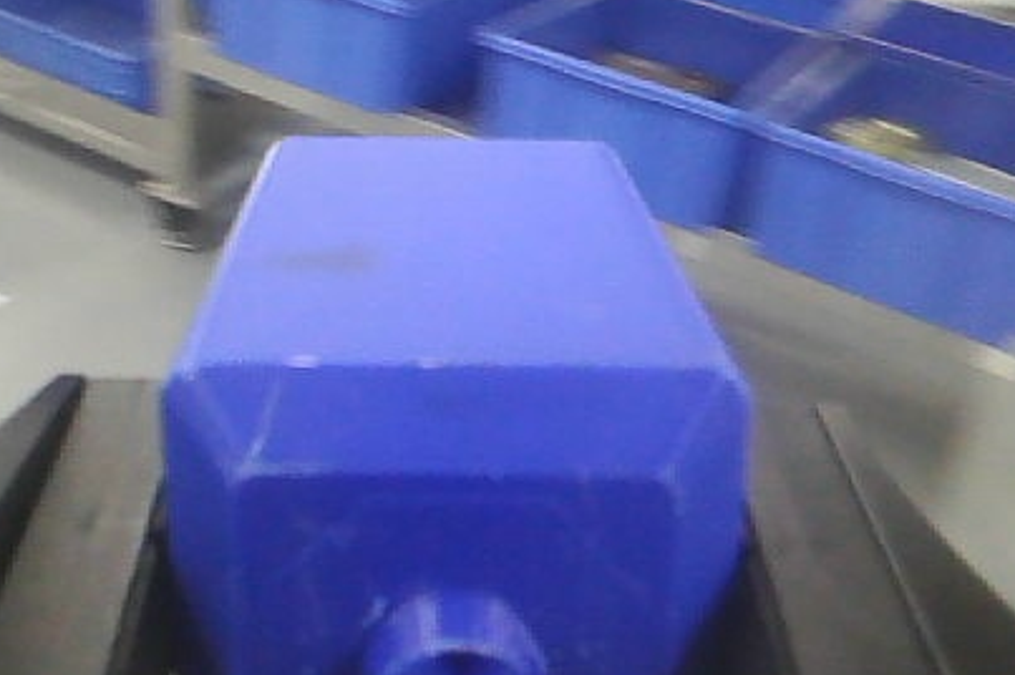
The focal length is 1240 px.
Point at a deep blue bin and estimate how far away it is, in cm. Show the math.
Location: (457, 406)
Edge pixels: (168, 487), (740, 493)
Apparent size = √((740 - 168)² + (493 - 487)²) = 572 px
Actual size ≈ 4.3 cm
Distance from the camera = focal length × actual size / apparent size = 1240 × 4.3 / 572 = 9.3 cm
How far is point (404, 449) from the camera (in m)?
0.089
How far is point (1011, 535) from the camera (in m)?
1.696
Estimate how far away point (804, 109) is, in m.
1.501
